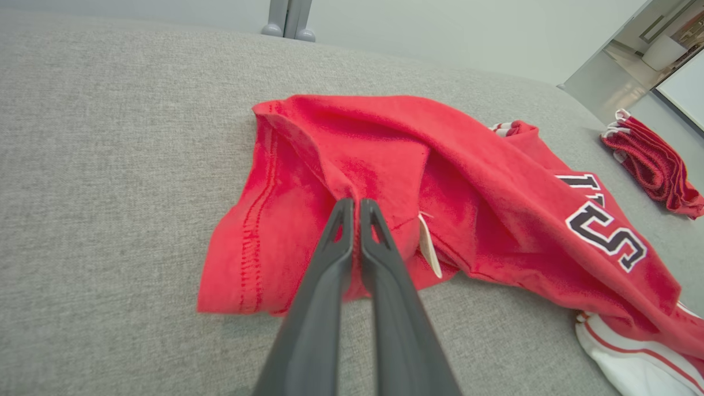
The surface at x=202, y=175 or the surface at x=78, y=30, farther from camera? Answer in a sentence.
The surface at x=78, y=30 is the farther one.
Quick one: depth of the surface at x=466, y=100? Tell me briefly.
32.7 centimetres or so.
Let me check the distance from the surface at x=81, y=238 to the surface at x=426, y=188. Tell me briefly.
Estimated: 16.6 centimetres.
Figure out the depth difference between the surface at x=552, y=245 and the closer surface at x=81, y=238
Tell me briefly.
3.3 centimetres.
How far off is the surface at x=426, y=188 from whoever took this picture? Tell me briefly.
15.1 centimetres from the camera.
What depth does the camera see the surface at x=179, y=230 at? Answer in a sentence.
I'd say 13.6 centimetres.
